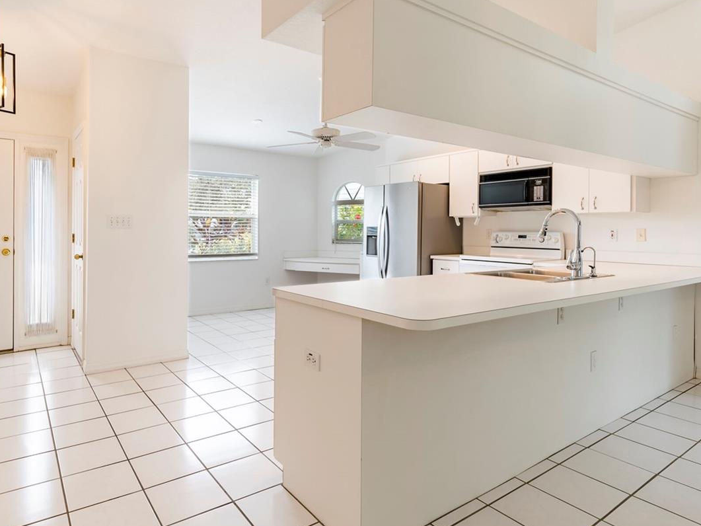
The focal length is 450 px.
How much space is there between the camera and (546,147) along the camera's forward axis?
233cm

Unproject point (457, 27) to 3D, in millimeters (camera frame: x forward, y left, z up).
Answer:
(1716, -397, 904)

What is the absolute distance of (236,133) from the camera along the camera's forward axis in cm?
573

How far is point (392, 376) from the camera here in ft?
5.61

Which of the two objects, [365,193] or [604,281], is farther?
[365,193]

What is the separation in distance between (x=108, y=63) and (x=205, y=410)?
2.77 m

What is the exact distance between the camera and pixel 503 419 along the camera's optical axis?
85.7 inches

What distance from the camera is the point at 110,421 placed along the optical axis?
2.58 metres

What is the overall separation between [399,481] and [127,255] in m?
2.80

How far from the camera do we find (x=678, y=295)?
3644mm

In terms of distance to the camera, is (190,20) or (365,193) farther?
(365,193)

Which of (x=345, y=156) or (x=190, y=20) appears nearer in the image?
(x=190, y=20)

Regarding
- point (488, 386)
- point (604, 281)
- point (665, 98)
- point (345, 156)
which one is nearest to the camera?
point (488, 386)

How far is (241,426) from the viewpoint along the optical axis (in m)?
2.63

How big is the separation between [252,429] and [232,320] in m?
3.45

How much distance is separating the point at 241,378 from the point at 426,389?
2.06 metres

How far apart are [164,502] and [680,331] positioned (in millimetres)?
3733

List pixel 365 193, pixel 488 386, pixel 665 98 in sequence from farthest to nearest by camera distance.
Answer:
1. pixel 365 193
2. pixel 665 98
3. pixel 488 386

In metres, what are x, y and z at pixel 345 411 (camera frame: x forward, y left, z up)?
(1.68, 0.03, -0.54)

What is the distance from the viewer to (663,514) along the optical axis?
2.05 metres

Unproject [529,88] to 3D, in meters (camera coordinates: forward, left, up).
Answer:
(2.06, -0.78, 0.78)

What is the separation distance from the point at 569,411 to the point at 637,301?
3.30 feet

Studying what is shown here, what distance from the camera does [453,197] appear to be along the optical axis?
499 cm
